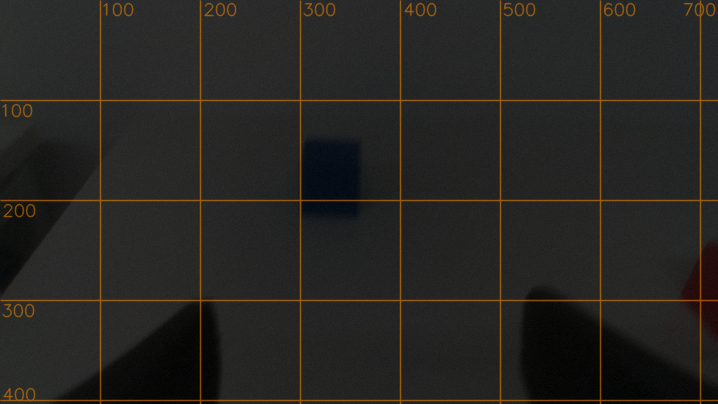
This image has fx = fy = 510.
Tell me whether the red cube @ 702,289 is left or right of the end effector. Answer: Right.
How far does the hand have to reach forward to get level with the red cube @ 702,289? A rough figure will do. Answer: Approximately 20 cm.
